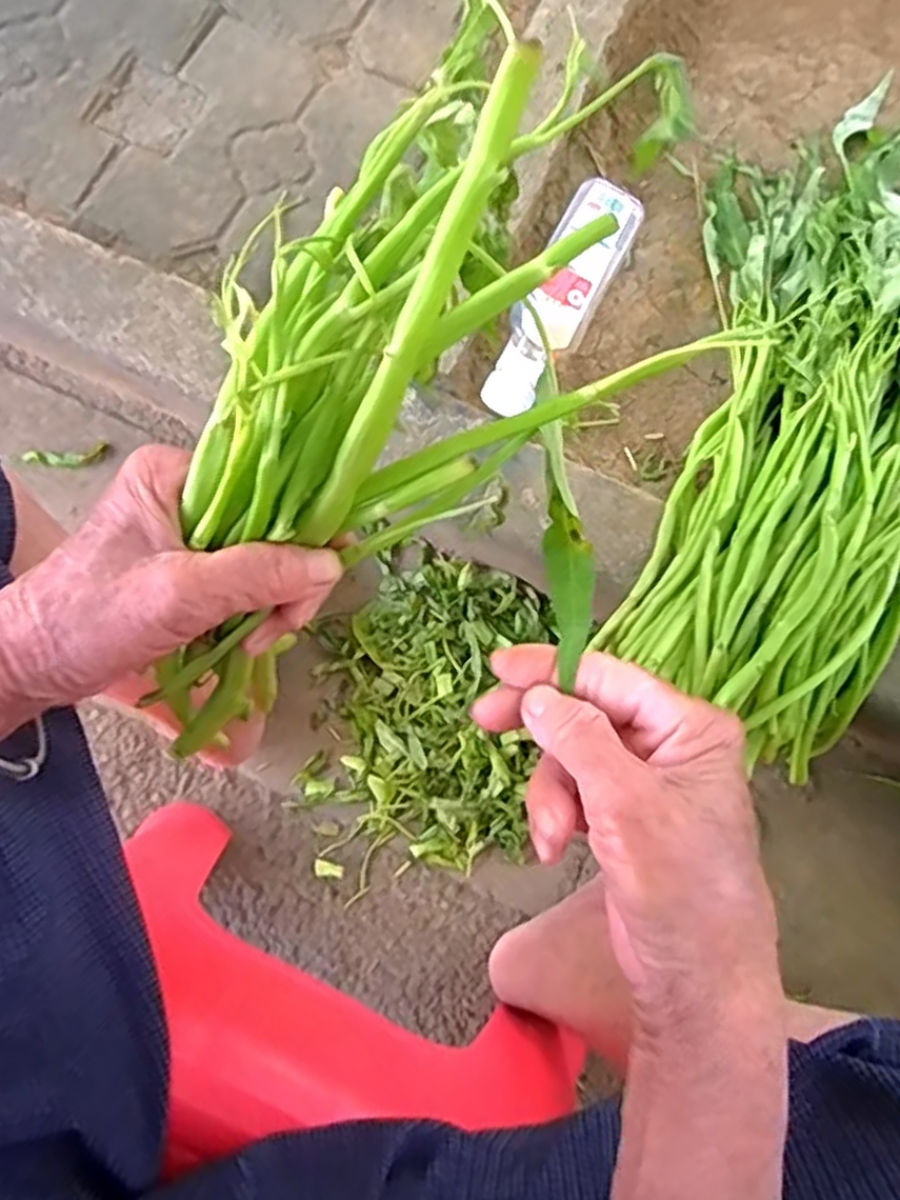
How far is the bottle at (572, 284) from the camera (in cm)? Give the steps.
Endpoints: (619, 186), (495, 414)
Actual size ≈ 21.3 cm
Size in pixels = √((619 - 495)² + (414 - 186)²) = 260 px
Focal length ≈ 790 px
Distance from the camera = focal length × actual size / size in pixels = 790 × 21.3 / 260 = 64.7 cm
